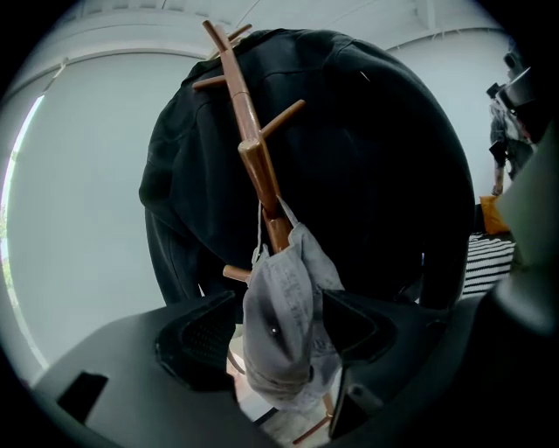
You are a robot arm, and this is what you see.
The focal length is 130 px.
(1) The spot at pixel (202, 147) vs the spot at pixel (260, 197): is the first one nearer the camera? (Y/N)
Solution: N
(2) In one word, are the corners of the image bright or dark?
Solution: Dark
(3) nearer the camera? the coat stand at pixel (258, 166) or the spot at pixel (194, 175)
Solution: That would be the coat stand at pixel (258, 166).
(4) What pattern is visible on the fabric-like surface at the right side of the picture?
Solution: It has black and white stripes.
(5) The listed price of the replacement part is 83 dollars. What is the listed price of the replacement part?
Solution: 83 dollars
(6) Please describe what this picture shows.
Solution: A wide-angle view from a gripper shows a wooden coat stand holding a dark garment and a light grey fabric item in a room with pale walls.
